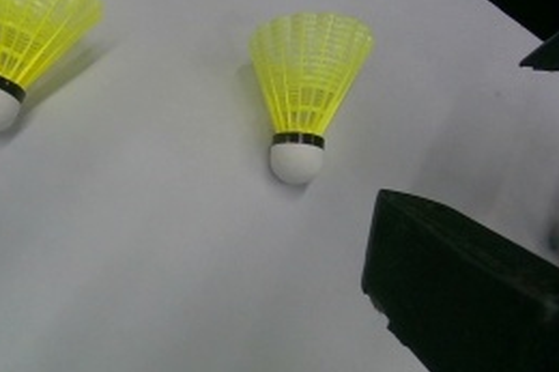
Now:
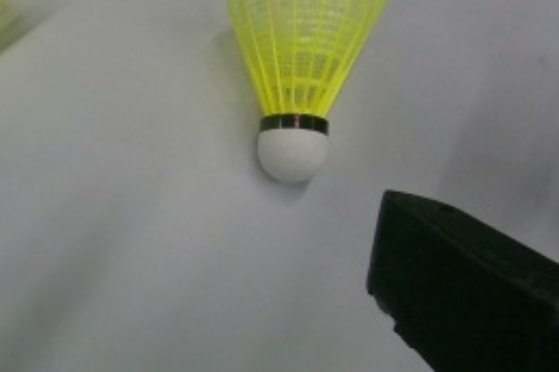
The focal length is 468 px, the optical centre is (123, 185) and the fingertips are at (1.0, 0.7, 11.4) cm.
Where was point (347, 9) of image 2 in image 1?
[340, 57]
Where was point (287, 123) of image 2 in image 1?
[293, 139]
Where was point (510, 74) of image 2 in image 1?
[471, 104]
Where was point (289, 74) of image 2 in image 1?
[295, 102]
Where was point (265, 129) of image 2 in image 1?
[276, 143]
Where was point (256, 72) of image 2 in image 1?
[271, 99]
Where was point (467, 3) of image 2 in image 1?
[440, 46]
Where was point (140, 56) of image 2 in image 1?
[180, 83]
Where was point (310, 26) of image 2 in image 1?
[313, 68]
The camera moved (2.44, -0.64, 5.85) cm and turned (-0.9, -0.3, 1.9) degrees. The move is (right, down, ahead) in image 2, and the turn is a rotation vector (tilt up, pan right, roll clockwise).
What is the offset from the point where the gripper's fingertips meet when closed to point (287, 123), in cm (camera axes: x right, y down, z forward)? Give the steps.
In image 1: (293, 139)
Lens distortion: small
Without the rotation = (293, 139) rotated by (0.9, 0.3, -1.9) degrees = (294, 126)
Parallax in x = 294 - 287 = 7 px, too small to triangulate
Depth by eye ≈ 17.7 cm
Right of the camera = (x - centre x) * depth / focal length = (287 - 123) * 17.7 / 468 = 6.2 cm
Down from the camera = (y - centre y) * depth / focal length = (123 - 185) * 17.7 / 468 = -2.3 cm
From the fingertips = (right, down, depth) - fingertips = (6.2, -2.3, 17.7) - (1.0, 0.7, 11.4) = (5.2, -3.0, 6.3) cm
Between the fingers? no
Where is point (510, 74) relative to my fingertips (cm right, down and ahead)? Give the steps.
In image 1: (471, 104)
Lens distortion: small
Without the rotation = (471, 104) rotated by (0.9, 0.3, -1.9) degrees = (473, 84)
Parallax in x = 473 - 510 = -37 px
Pixels from centre = 473 - 123 = 350 px
Depth = (focal length * move right - pixels from centre * move ahead) / parallax = (468 * 2.44 - 350 * 5.85) / (-37) = (1141.92 - 2047.5) / (-37) = -905.58 / (-37) = 24.5 cm
Right of the camera ≈ 20.5 cm
Down from the camera ≈ -5.9 cm
From the fingertips = (right, down, depth) - fingertips = (20.5, -5.9, 24.5) - (1.0, 0.7, 11.4) = (19.5, -6.6, 13.1) cm
Between the fingers? no
